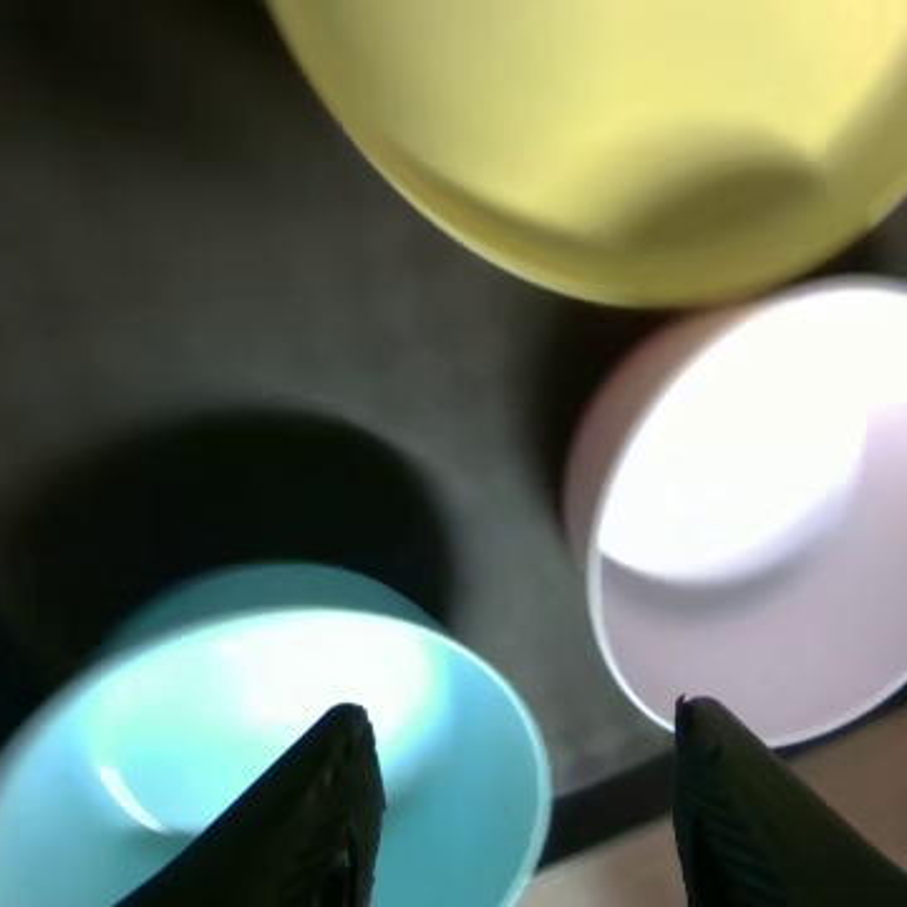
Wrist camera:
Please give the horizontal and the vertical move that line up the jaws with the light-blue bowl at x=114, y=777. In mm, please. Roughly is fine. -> Move 100 mm to the left and 92 mm down to align with the light-blue bowl.
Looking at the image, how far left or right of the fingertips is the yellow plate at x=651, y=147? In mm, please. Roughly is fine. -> From here, 35 mm to the right.
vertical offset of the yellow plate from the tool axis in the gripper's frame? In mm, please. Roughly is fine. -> Should be 52 mm up.
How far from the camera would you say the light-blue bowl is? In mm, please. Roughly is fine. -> Somewhere near 206 mm.
